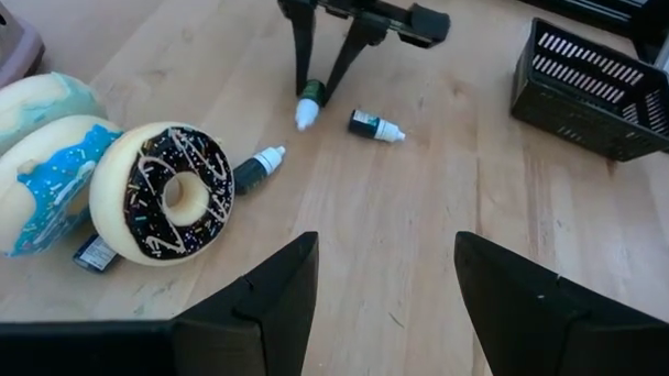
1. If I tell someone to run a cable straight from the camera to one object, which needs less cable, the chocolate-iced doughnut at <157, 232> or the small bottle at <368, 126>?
the chocolate-iced doughnut
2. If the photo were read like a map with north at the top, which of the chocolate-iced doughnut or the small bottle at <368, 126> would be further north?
the small bottle
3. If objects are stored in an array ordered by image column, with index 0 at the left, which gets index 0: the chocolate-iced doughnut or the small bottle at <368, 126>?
the chocolate-iced doughnut
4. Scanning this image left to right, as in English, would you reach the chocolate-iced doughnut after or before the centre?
before
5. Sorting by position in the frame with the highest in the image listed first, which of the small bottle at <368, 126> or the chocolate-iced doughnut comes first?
the small bottle
